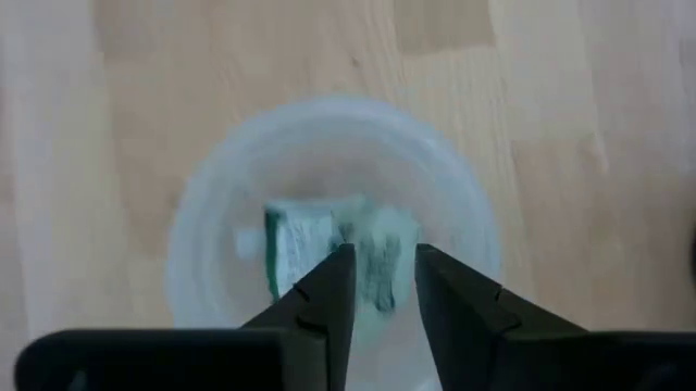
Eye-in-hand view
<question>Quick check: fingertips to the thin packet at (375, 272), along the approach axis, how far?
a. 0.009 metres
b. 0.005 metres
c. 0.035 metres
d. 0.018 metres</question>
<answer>c. 0.035 metres</answer>
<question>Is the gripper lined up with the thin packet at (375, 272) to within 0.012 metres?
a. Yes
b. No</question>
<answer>b. No</answer>
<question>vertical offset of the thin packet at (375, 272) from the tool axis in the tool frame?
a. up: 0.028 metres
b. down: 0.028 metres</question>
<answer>b. down: 0.028 metres</answer>
